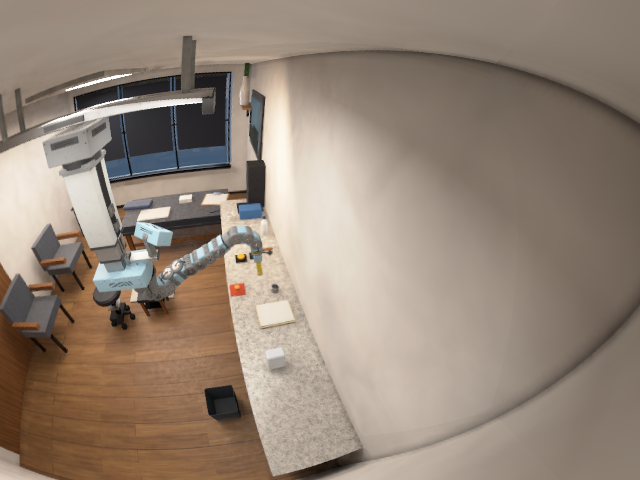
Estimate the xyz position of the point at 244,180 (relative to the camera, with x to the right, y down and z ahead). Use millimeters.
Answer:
(-1568, -1235, 4968)

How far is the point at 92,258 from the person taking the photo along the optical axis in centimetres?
295.9

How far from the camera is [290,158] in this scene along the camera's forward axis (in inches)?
70.68

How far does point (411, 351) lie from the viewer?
742mm

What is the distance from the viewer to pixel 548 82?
25.2 centimetres

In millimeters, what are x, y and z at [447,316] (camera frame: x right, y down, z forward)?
(341, 204, 592)

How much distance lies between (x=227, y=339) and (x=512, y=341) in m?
2.72

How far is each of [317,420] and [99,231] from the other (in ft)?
5.07

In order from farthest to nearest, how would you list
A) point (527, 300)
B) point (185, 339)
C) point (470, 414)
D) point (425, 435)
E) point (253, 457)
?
point (185, 339) > point (253, 457) > point (425, 435) > point (470, 414) > point (527, 300)

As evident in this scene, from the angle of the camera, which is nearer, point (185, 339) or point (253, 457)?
point (253, 457)

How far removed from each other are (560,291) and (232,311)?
1.95 meters

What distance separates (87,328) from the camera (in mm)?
2076

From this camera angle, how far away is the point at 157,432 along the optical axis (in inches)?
59.37

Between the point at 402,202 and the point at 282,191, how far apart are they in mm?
1544

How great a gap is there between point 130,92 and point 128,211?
84.26 inches

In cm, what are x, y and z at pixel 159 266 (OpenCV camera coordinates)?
(-235.7, 38.9, 316.5)

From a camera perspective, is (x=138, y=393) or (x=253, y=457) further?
(x=138, y=393)

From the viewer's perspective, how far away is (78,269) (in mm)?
2709

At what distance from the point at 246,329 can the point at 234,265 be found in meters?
0.70

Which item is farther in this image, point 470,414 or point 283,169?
point 283,169

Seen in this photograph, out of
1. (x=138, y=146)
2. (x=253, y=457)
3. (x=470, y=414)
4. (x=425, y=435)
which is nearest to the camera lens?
(x=470, y=414)

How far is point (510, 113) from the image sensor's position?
0.35 m

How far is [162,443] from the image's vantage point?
1440 mm
